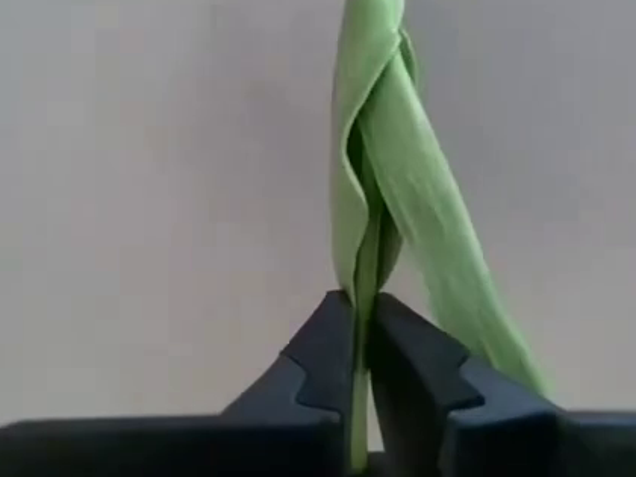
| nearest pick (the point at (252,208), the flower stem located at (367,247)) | the flower stem located at (367,247) |
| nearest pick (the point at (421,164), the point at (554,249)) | the point at (421,164) |
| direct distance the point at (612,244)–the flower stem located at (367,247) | 6.0 centimeters |
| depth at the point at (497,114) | 11.0 centimeters |
